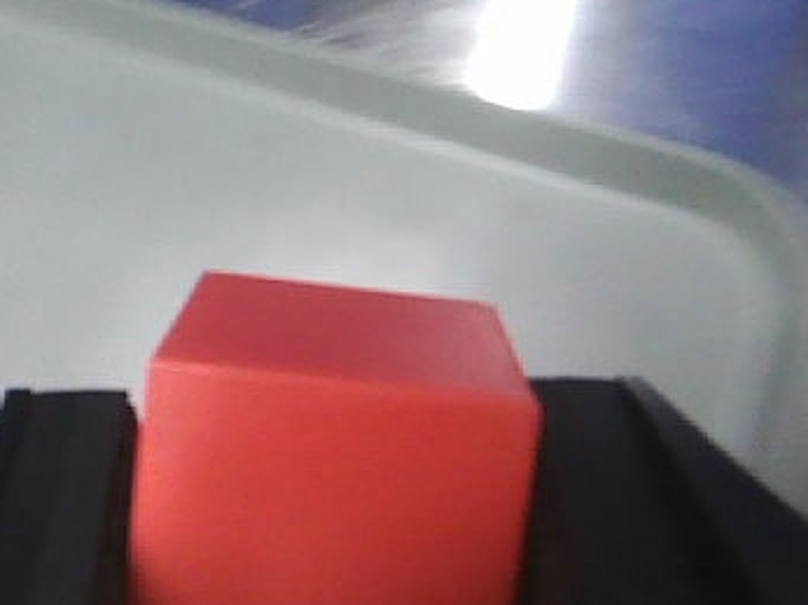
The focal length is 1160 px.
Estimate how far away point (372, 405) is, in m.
0.10
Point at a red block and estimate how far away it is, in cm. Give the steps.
Pixel: (335, 459)
Edge pixels: (135, 493), (520, 537)
Size in pixels = sqrt((520 - 135)^2 + (537 - 493)^2) = 388 px
True size ≈ 3.3 cm
Distance = focal length * true size / size in pixels = 1160 * 3.3 / 388 = 9.9 cm
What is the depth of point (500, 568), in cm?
9.8
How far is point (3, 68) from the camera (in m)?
0.32
